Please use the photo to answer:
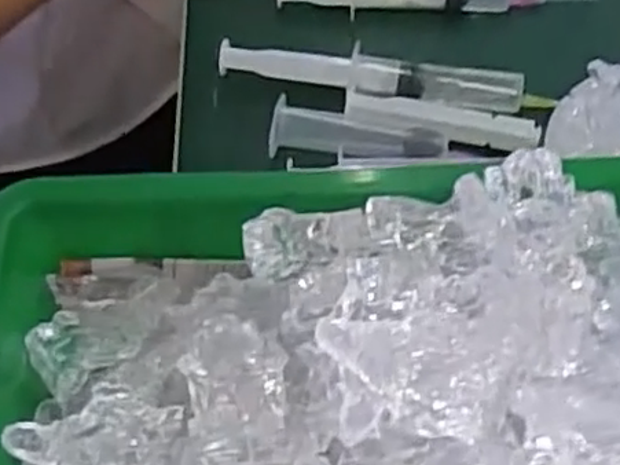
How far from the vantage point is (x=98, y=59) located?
0.666 metres

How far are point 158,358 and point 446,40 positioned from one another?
0.946 feet

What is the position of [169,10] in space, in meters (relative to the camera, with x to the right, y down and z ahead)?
(-0.111, -0.175, 0.698)

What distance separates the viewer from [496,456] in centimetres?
30.1

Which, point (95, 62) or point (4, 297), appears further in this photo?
point (95, 62)

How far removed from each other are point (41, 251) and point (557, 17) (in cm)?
34.0

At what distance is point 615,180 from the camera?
36.5cm

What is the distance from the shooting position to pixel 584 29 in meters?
0.545

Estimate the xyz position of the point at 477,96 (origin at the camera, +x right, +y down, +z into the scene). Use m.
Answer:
(0.092, -0.074, 0.484)

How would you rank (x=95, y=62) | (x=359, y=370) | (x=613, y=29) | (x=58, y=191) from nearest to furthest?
(x=359, y=370)
(x=58, y=191)
(x=613, y=29)
(x=95, y=62)

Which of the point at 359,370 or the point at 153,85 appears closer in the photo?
the point at 359,370

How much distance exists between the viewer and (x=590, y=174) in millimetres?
365

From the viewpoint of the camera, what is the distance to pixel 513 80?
484mm

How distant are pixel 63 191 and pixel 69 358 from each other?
6.8 centimetres

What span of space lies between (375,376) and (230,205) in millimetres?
109

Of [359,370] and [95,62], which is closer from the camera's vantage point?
[359,370]

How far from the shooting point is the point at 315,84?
1.641 feet

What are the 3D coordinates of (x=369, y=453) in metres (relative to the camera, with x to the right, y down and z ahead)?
(0.022, 0.082, 0.329)

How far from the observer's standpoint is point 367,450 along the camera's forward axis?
1.080ft

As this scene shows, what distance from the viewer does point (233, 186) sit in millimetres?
360

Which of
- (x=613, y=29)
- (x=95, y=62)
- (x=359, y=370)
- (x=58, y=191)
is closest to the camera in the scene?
(x=359, y=370)

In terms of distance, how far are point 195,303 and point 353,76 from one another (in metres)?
0.195

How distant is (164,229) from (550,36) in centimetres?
29.3
